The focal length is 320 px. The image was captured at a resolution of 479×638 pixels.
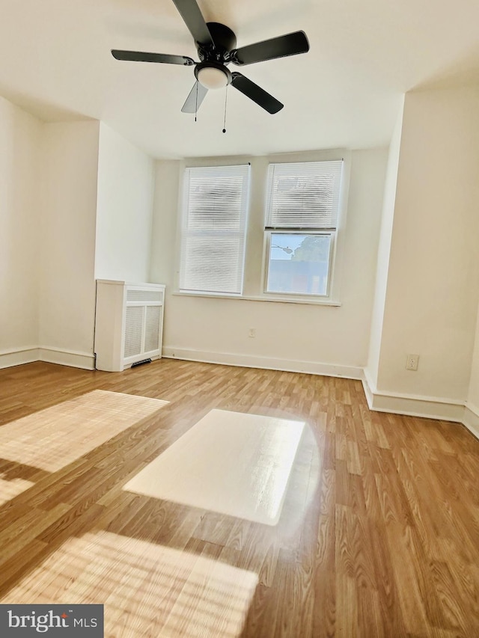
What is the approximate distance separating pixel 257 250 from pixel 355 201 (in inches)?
48.0

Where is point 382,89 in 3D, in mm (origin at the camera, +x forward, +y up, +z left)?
(2441, 1775, -1108)

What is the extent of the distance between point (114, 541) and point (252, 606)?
0.49m

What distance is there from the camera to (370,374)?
308 centimetres

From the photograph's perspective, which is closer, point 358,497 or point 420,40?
point 358,497

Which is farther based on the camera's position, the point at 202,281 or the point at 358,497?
the point at 202,281

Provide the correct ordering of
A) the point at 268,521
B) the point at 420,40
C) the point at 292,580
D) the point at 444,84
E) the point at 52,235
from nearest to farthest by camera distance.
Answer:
the point at 292,580
the point at 268,521
the point at 420,40
the point at 444,84
the point at 52,235

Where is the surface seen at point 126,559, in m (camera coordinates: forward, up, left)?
(0.98, -0.75, 0.35)

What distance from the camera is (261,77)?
7.86ft

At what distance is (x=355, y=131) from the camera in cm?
311

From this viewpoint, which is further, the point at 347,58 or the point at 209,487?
the point at 347,58

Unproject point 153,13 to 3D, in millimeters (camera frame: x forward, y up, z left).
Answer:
(1884, 1821, 515)

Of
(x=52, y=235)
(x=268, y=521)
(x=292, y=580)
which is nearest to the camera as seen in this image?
(x=292, y=580)

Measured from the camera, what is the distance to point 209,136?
338 centimetres

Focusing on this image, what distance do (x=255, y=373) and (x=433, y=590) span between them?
2695mm

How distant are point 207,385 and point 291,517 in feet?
6.06

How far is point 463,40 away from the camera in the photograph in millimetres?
1928

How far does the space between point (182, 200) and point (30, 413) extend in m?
3.00

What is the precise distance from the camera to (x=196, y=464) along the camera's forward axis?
1.58 m

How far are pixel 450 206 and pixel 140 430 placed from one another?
2.74 metres

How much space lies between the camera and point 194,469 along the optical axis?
5.03 ft

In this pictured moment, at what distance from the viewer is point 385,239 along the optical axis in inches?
114

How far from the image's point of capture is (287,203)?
146 inches
